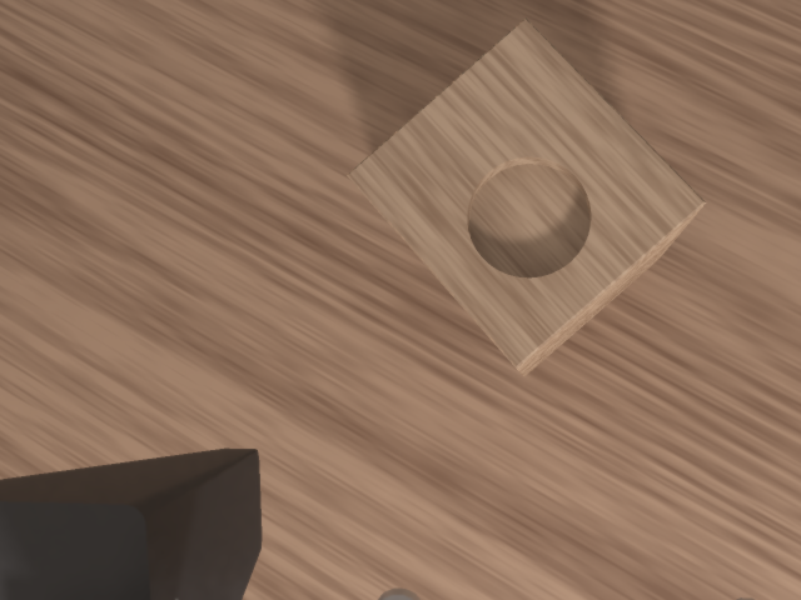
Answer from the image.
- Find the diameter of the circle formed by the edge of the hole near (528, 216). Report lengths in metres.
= 0.03
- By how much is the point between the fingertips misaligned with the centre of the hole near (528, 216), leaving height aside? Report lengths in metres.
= 0.06
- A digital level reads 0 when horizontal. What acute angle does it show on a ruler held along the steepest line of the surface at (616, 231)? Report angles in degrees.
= 0
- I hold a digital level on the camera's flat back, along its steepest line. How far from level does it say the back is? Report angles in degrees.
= 12
